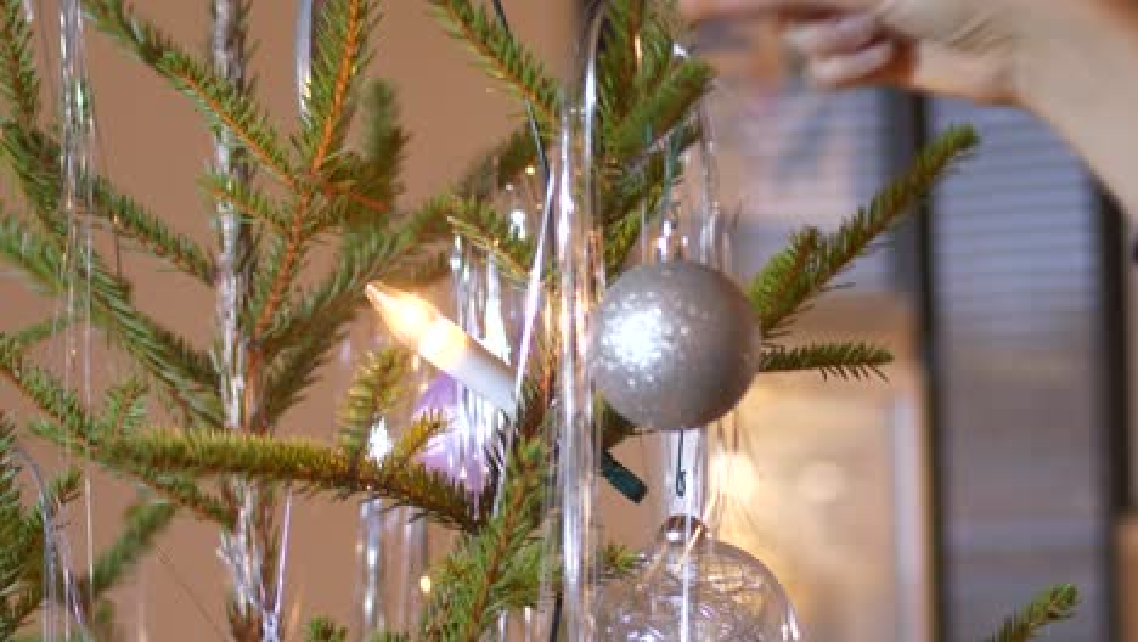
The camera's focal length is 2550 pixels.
**From where this photo was taken, how far away is the silver christmas bauble at x=674, y=346? No need to be exact. Answer in a sentence.**
I'd say 849mm.

**In this picture, how far from the camera is point x=677, y=79? No need to be exact. Tell me briefly.**
Approximately 953mm.

**Find the depth of point x=1085, y=37. No need to be exact. Tell me briefly.**
899mm, roughly.

**how far between the silver christmas bauble at x=674, y=346 and the white candle light at x=443, y=344
No need to be exact. Tell me briefly.**
Close to 131mm.

**From point x=1085, y=37, how far is point x=327, y=458? No need to be exact. Answer in a sentence.**
The distance is about 308mm.

**Tell me how far into the scene the white candle light at x=443, y=344 sits, measured from the camera. No need to be exact. Answer in a sentence.**
The depth is 952mm.

